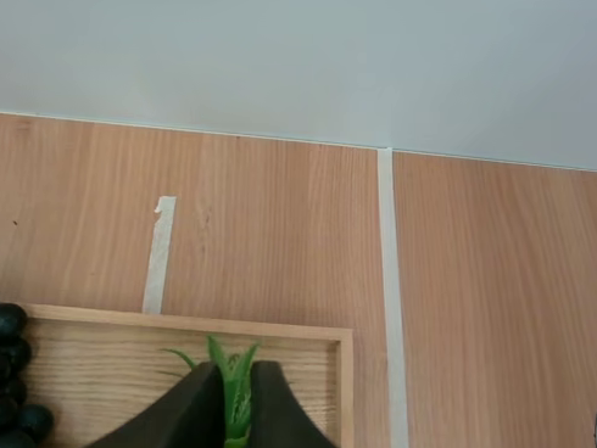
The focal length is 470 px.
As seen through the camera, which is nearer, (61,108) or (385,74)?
(385,74)

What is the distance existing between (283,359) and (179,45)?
20.7cm

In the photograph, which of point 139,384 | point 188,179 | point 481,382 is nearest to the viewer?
point 139,384

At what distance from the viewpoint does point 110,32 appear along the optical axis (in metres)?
0.29

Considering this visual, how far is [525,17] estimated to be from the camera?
269 mm

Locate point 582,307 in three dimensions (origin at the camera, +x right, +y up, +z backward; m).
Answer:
(0.213, -0.063, -0.351)

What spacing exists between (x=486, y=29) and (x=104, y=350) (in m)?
0.30

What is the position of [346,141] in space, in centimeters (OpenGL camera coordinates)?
(3.8, 6.5, -38.4)

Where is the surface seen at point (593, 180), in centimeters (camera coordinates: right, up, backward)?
(24.9, 3.6, -40.2)

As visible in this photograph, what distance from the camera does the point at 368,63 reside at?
12.02 inches

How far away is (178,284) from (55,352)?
8.6 cm

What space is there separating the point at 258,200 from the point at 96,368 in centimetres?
15.9

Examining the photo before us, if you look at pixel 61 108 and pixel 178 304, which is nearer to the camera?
pixel 178 304

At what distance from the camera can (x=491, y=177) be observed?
39.0 cm

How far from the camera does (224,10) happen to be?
271 mm

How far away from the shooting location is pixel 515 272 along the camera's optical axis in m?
0.36

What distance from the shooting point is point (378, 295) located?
13.18 inches

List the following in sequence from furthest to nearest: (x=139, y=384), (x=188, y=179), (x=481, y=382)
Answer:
1. (x=188, y=179)
2. (x=481, y=382)
3. (x=139, y=384)

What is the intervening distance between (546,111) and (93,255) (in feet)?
1.09

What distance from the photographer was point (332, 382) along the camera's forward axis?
0.972 ft

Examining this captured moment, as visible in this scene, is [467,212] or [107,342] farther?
[467,212]

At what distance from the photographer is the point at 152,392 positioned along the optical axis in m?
0.28

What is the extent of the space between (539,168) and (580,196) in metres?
0.04
